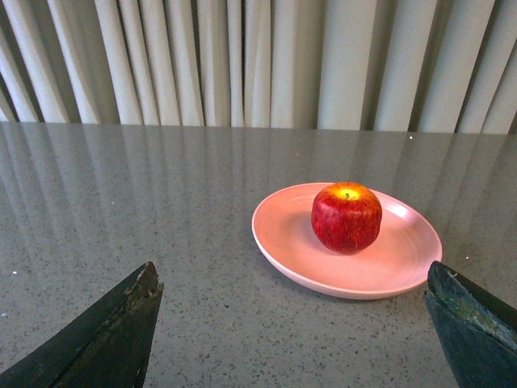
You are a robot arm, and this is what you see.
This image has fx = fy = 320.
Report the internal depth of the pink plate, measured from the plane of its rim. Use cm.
2.2
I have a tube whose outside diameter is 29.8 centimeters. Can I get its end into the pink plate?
No.
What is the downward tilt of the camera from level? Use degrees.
28
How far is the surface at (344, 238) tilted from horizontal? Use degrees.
87
